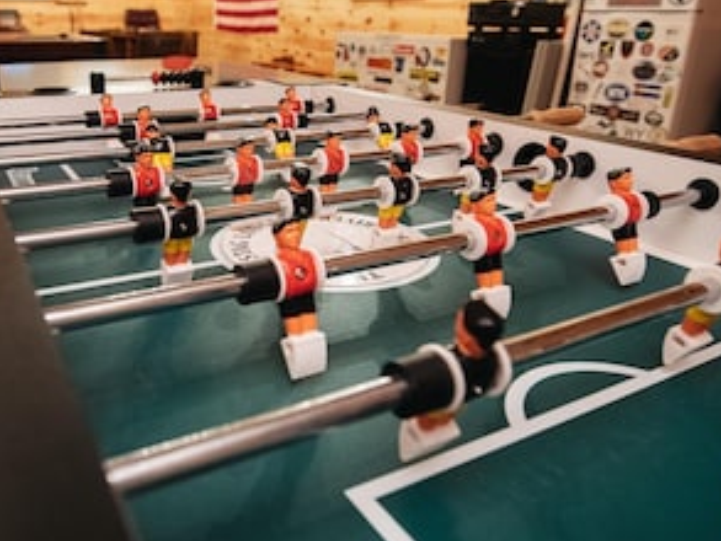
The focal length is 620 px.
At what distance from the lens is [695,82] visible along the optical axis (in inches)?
129

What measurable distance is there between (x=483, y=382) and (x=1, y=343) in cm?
40

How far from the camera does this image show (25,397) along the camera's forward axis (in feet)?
1.29

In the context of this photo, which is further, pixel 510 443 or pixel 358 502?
pixel 510 443

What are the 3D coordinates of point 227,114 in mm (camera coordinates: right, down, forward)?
(-454, -520, 1999)

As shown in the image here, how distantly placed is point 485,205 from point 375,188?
0.80ft

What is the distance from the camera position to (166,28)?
9.71 m

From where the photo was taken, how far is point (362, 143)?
1905 millimetres

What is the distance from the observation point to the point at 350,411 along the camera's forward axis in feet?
1.61

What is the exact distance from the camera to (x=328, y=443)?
632 millimetres

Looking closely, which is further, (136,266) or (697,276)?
(136,266)

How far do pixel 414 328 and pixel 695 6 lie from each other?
9.65 feet

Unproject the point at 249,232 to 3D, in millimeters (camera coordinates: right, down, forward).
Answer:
(-227, -76, 1204)

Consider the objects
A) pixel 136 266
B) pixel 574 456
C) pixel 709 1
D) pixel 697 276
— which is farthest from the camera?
pixel 709 1

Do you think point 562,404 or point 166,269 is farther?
point 166,269

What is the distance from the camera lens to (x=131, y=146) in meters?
1.37

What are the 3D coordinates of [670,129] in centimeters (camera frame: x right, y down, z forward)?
(149, -71, 332)

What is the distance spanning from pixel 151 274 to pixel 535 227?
24.1 inches

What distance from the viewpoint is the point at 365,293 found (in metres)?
0.97

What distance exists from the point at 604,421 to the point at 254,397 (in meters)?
0.38

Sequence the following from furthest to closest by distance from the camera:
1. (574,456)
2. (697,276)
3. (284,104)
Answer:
(284,104)
(697,276)
(574,456)

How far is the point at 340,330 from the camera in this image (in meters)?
0.86

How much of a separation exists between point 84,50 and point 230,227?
565 centimetres
